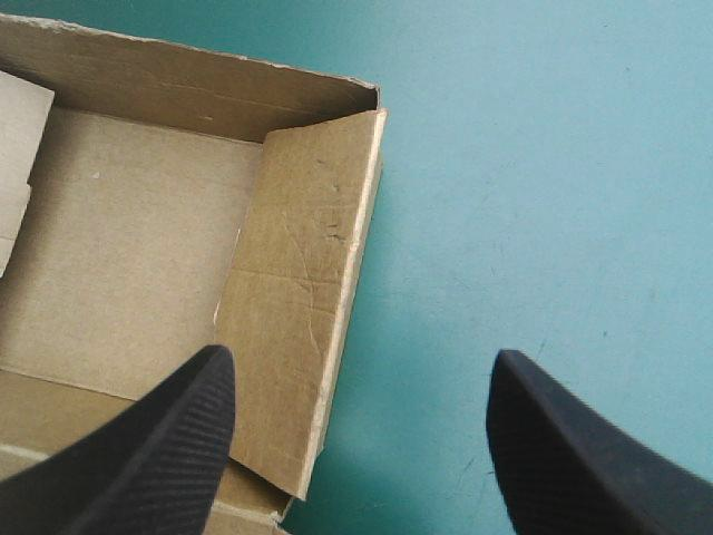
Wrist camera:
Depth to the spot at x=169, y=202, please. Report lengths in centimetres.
36.2 cm.
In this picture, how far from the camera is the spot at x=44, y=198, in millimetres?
368 mm.
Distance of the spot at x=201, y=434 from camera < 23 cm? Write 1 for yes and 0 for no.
1
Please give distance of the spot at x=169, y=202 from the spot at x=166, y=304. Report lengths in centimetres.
6.7 cm.
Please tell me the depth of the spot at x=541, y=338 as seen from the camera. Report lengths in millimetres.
334 mm.
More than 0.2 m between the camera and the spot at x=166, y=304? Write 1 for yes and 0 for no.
1
